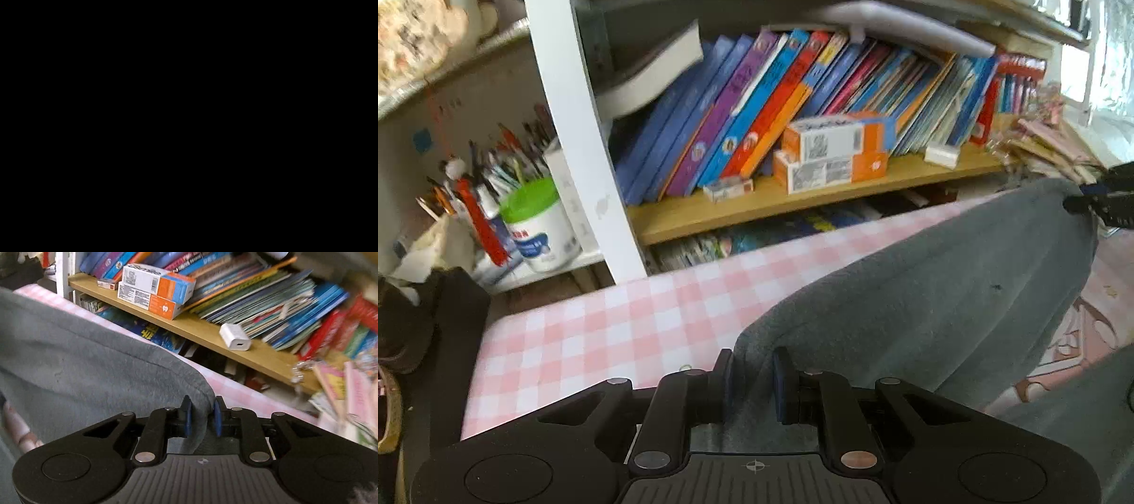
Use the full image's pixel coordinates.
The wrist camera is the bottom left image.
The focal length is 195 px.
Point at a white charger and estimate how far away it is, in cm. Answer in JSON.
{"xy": [234, 338], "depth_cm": 33.0}
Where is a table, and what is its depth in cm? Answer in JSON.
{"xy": [242, 392], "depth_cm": 32.7}
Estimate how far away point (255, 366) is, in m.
0.343
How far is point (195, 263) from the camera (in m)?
0.348
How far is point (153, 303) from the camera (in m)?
0.364
